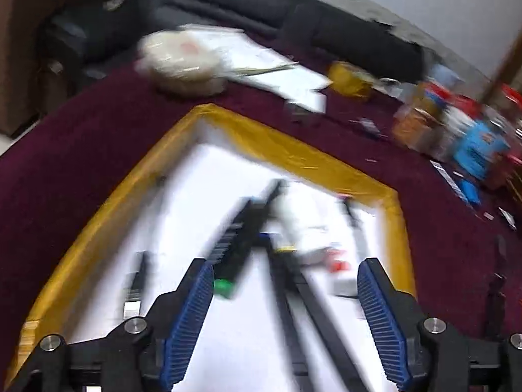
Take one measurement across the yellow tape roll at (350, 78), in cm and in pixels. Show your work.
True span ≈ 10.7 cm
Edge pixels: (327, 71), (371, 91)
Apparent span = √((371 − 327)² + (91 − 71)²) = 48 px
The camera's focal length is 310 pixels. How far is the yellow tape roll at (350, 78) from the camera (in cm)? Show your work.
Depth = focal length × true span ÷ apparent span = 310 × 10.7 ÷ 48 = 69.1 cm
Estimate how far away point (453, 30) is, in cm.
153.1
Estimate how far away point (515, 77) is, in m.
1.373
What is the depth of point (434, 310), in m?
0.276
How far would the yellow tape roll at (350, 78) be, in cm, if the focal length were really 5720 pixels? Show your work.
Depth = focal length × true span ÷ apparent span = 5720 × 10.7 ÷ 48 = 1275.1 cm
